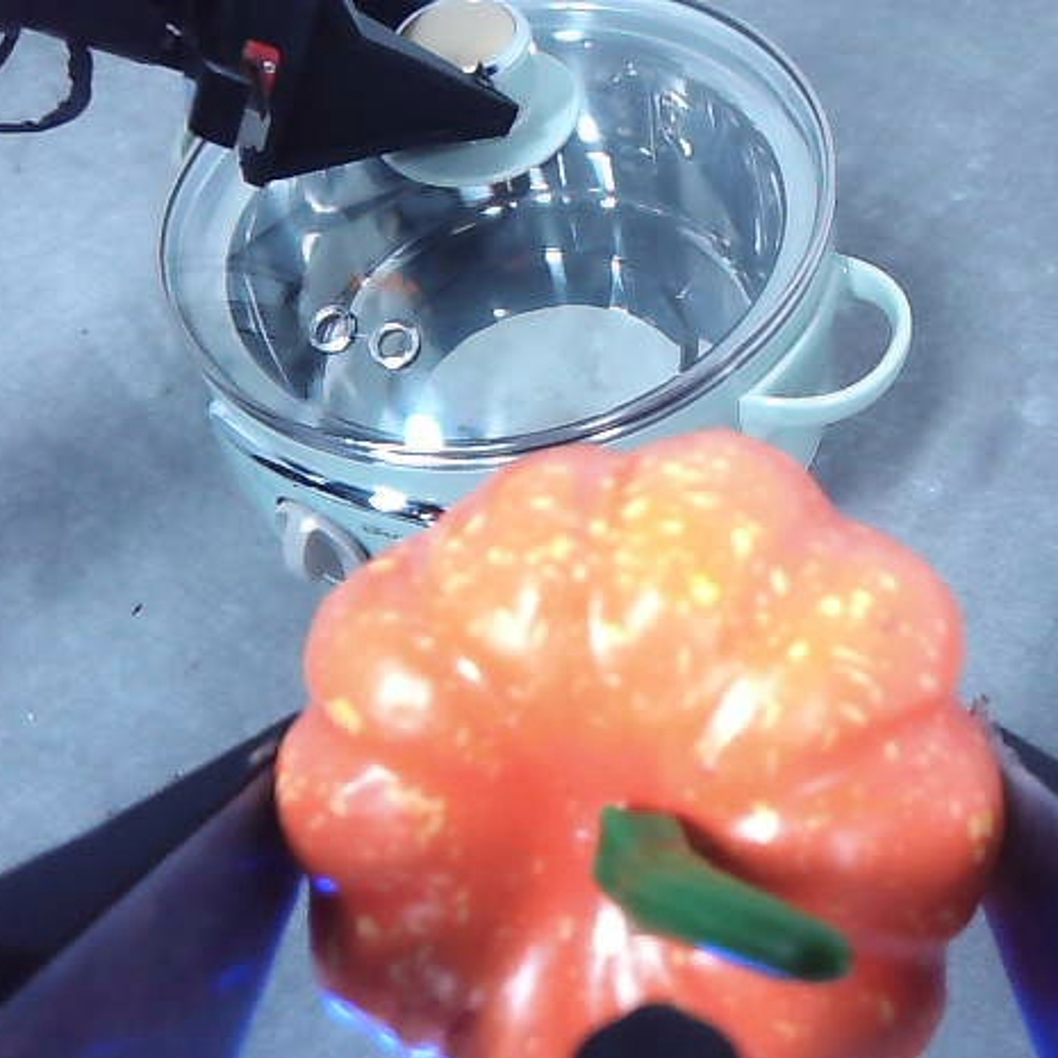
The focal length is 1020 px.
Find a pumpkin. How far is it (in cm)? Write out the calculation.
Position in the image: (633, 763)
Edge pixels: (278, 762), (995, 762)
Size in the image = 995 − 278 = 717 px
Real size ≈ 6.7 cm
Distance = focal length × real size / size in the image = 1020 × 6.7 / 717 = 9.5 cm
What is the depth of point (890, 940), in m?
0.080
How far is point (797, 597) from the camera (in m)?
0.095
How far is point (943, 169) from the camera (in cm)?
55.3
